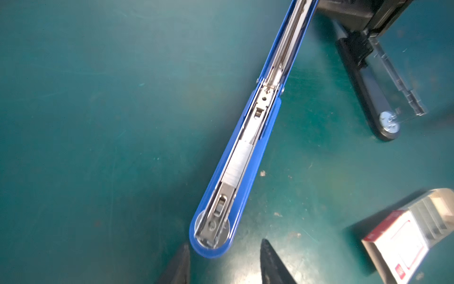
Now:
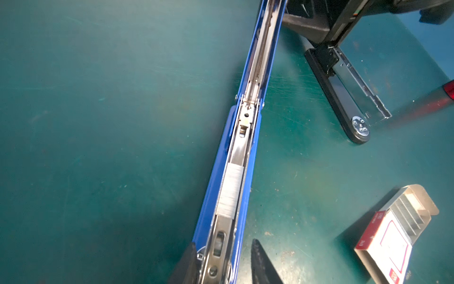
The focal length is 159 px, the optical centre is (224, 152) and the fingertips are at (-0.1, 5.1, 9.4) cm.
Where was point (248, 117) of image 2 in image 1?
[265, 100]
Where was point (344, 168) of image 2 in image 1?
[364, 164]
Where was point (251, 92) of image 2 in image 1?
[272, 77]
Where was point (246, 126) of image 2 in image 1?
[262, 109]
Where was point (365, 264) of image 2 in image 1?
[371, 256]
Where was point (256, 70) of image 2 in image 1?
[281, 57]
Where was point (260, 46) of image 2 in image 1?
[288, 33]
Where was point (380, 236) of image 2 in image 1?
[391, 232]
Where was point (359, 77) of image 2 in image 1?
[393, 70]
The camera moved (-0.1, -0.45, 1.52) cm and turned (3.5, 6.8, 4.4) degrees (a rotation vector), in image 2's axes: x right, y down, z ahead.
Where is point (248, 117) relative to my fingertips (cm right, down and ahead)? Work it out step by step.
Match in image 1: (265, 100)
Lens distortion: small
With the camera's turn undone = (265, 100) rotated by (-3.5, -6.8, -4.4) degrees = (241, 109)
Parallax in y = 109 - 117 = -8 px, too small to triangulate
Depth ≈ 11.8 cm
Right of the camera = (x - centre x) * depth / focal length = (248 - 224) * 11.8 / 159 = 1.8 cm
Down from the camera = (y - centre y) * depth / focal length = (117 - 152) * 11.8 / 159 = -2.6 cm
From the fingertips = (right, down, depth) - fingertips = (1.8, -2.6, 11.8) - (-0.1, 5.1, 9.4) = (1.9, -7.7, 2.4) cm
If I closed now, would that point be between the fingertips? no
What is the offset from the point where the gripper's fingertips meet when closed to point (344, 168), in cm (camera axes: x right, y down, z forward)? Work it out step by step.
Match in image 1: (364, 164)
Lens distortion: small
With the camera's turn undone = (364, 164) rotated by (-3.5, -6.8, -4.4) degrees = (335, 163)
Parallax in x = 335 - 344 = -9 px, too small to triangulate
Depth ≈ 18.9 cm
Right of the camera ≈ 14.3 cm
Down from the camera ≈ 1.7 cm
From the fingertips = (right, down, depth) - fingertips = (14.3, 1.7, 18.9) - (-0.1, 5.1, 9.4) = (14.4, -3.4, 9.5) cm
If I closed now, would that point be between the fingertips? no
